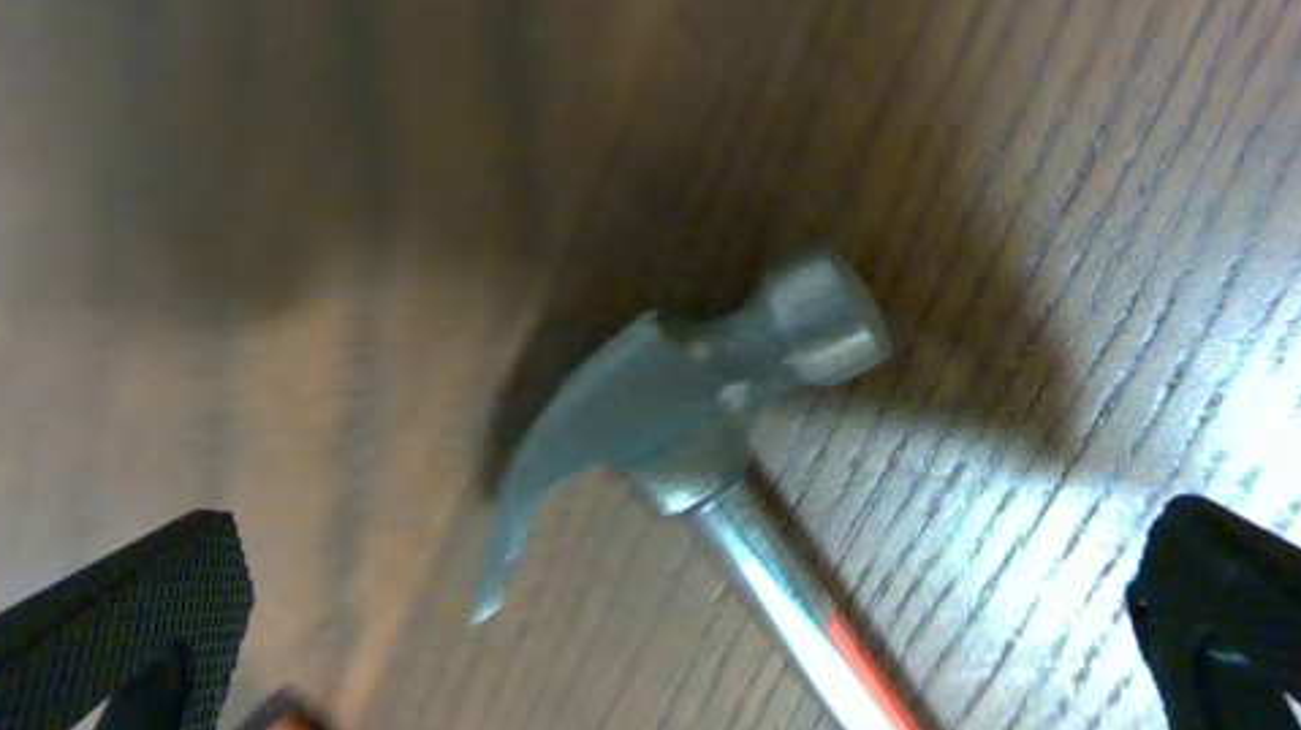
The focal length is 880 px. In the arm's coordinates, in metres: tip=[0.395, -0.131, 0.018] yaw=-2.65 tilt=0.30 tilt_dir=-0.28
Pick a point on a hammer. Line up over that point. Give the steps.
Hammer: pixel (647, 413)
Going straight down, the gripper lands at: (683, 497)
Gap right in the picture ~ -0.005 m
Gap up in the picture ~ 0.010 m
Picture right, in the arm's axes = (cos(yaw), sin(yaw)) = (cos(-2.65), sin(-2.65)) = (-0.882, -0.472)
Picture up, in the arm's axes = (-sin(yaw), cos(yaw)) = (0.472, -0.882)
Move = gap right * picture right + gap up * picture up = -0.005 * (-0.882, -0.472) + 0.010 * (0.472, -0.882) = (0.009, -0.006) m
Target = tip + move = (0.395, -0.131) + (0.009, -0.006) = (0.404, -0.137) m
Distance to move = sqrt(0.009**2 + (-0.006)**2) = 0.011 m
Already lined up (within 0.02 m)? 0.011 < 0.02, so yes
